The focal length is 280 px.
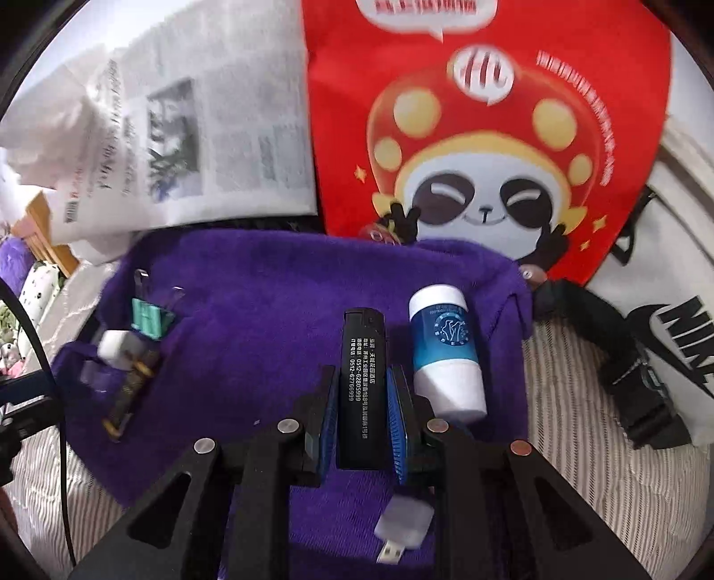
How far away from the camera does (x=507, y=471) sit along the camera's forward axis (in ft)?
0.197

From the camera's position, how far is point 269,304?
7.54 inches

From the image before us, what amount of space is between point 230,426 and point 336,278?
12.2 centimetres

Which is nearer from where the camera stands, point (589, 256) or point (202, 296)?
point (589, 256)

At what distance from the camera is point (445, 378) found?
0.121 metres

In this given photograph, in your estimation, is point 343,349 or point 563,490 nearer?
point 563,490

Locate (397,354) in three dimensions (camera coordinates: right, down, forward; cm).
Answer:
(2.1, 3.1, 16.5)

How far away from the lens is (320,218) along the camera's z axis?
202 millimetres

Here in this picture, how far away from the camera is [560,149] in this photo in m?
0.109

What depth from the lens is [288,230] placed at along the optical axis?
8.14 inches

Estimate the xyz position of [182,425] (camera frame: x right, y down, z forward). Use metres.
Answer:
(-0.114, 0.078, 0.134)

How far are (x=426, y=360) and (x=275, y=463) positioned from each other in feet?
0.295

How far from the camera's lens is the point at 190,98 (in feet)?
0.436

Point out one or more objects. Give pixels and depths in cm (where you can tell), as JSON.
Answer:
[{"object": "black lighter", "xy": [360, 383], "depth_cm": 11.7}, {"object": "white Nike bag", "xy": [669, 321]}, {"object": "towel", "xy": [250, 312], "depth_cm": 18.7}, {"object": "blue-and-white tube", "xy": [446, 352], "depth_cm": 12.9}, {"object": "white USB stick", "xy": [401, 531], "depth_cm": 8.7}]

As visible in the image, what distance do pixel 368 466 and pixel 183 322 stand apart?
6.89 inches

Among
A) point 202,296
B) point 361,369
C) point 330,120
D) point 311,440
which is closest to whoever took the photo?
point 311,440

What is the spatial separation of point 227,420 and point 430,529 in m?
0.129

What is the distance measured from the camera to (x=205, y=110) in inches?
5.57
